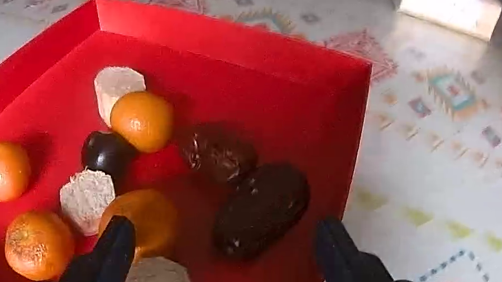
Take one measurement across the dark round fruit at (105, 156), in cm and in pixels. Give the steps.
Actual span ≈ 2.1 cm
Opposite edges: (99, 170), (117, 134)
Span in pixels = √((117 − 99)² + (170 − 134)²) = 40 px
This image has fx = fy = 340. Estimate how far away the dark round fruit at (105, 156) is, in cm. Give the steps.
Depth = focal length × actual span / span in pixels = 340 × 2.1 / 40 = 17.9 cm
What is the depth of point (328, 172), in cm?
18.5
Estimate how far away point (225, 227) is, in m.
0.140
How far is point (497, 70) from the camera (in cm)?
28.7
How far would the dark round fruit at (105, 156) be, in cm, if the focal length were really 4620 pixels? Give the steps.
Depth = focal length × actual span / span in pixels = 4620 × 2.1 / 40 = 242.6 cm
